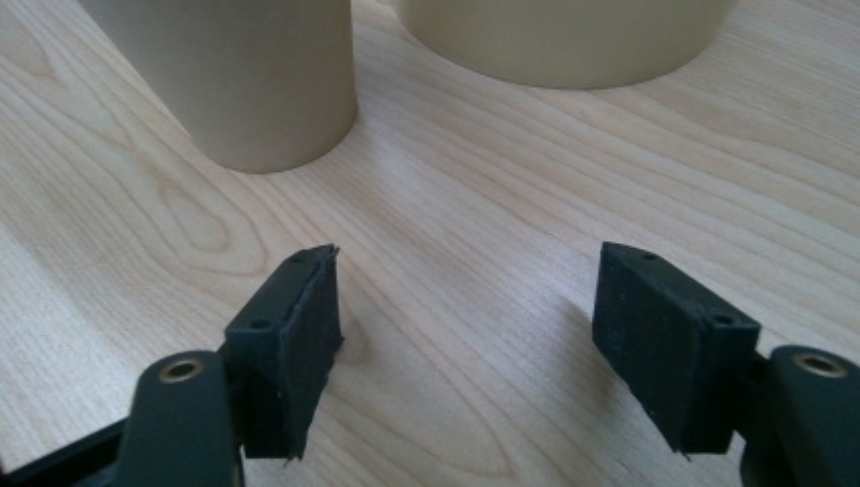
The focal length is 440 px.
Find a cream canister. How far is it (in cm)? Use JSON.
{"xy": [566, 39], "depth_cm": 13.3}
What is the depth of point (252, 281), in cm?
11.3
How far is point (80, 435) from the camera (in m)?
0.094
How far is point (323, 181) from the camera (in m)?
0.130
